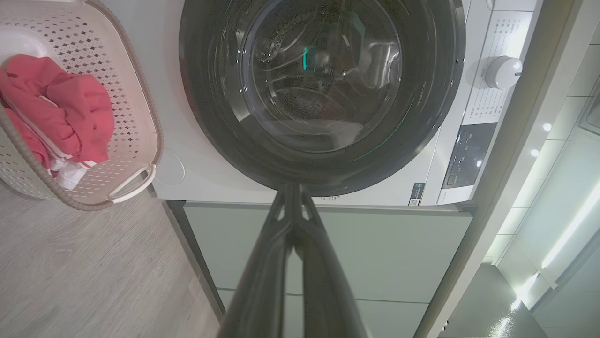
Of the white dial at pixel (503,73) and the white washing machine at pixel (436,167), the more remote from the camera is the white washing machine.
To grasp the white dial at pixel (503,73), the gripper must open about 61 millimetres.
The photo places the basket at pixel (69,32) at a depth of 372 millimetres.
